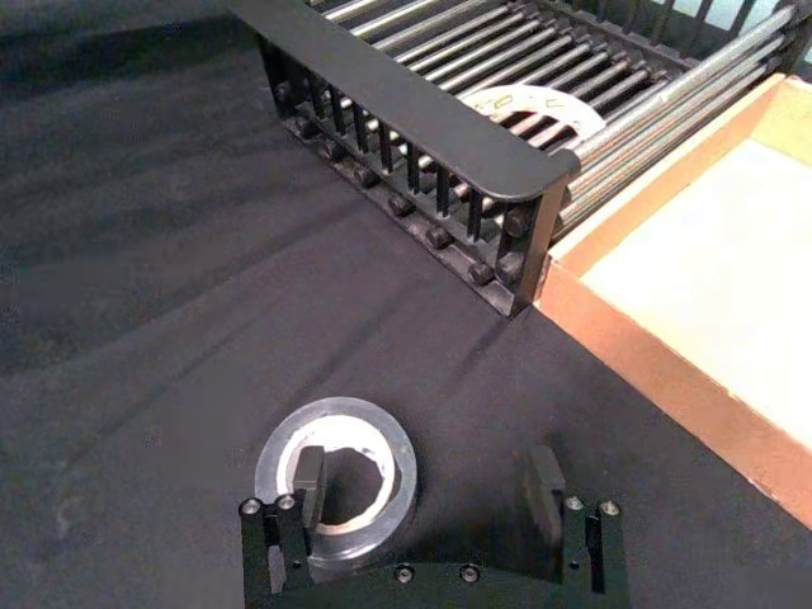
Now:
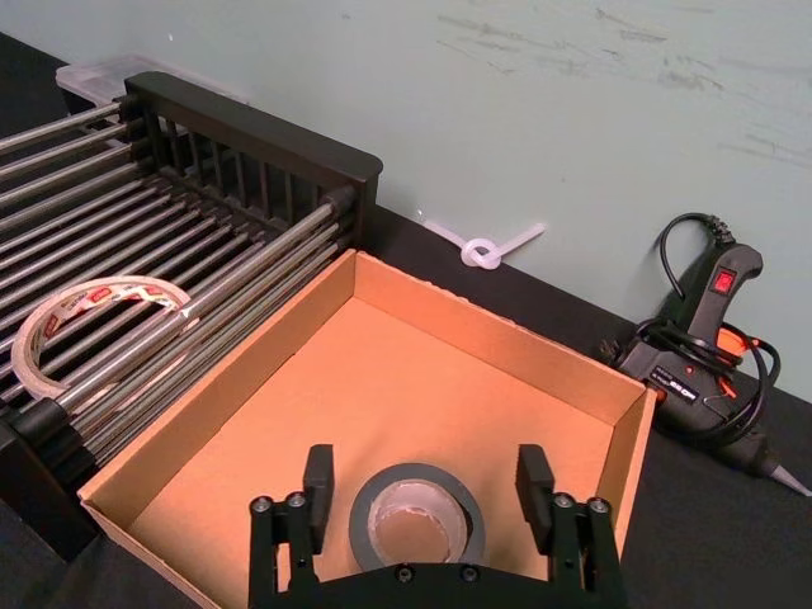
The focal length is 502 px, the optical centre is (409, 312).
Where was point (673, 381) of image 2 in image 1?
out of view
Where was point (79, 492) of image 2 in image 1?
[549, 253]
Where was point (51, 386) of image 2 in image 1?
hidden
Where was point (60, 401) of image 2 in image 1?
[577, 154]
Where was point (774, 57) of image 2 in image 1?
out of view
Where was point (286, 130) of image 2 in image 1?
out of view
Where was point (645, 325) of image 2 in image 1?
out of view
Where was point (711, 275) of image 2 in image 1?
out of view
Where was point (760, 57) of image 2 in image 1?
out of view
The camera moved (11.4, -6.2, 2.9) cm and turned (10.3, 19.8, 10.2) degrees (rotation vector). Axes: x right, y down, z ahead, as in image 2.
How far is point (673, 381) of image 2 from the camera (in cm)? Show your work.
Same point in image 1: out of view, so can't triangulate
Depth by eye ≈ 27.8 cm
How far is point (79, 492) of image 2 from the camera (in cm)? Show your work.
Same point in image 1: (549, 253)
Lens distortion: small
With the camera's turn undone = (549, 253) rotated by (-10.3, -19.8, -10.2) degrees = (368, 337)
Disparity in x = 368 - 79 = 289 px
Pixels from centre = 368 - 409 = -41 px
Depth = (focal length × move right - pixels from centre × move ahead) / disparity = (502 × 11.4 - (-41) × 2.9) / 289 = (5722.8 - (-118.9)) / 289 = 5841.7 / 289 = 20.2 cm
